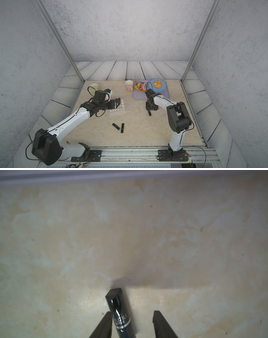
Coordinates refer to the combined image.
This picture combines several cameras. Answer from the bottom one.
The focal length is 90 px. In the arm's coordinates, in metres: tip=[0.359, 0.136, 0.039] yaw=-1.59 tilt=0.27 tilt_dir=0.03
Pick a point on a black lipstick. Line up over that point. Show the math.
Black lipstick: pixel (120, 313)
Spot straight below the gripper: (133, 298)
Error right in the image ≈ -0.014 m
Error up in the image ≈ -0.007 m
Image right, in the arm's axes = (cos(yaw), sin(yaw)) = (cos(-1.59), sin(-1.59)) = (-0.019, -1.000)
Image up, in the arm's axes = (-sin(yaw), cos(yaw)) = (1.000, -0.019)
Move = error right · image right + error up · image up = -0.014 · (-0.019, -1.000) + (-0.007) · (1.000, -0.019) = (-0.007, 0.014) m
New position = tip + move = (0.359, 0.136) + (-0.007, 0.014) = (0.352, 0.150) m
Length of the move = √((-0.007)² + 0.014²) = 0.016 m
Lined up already (within 0.02 m)? 0.016 < 0.02, so yes
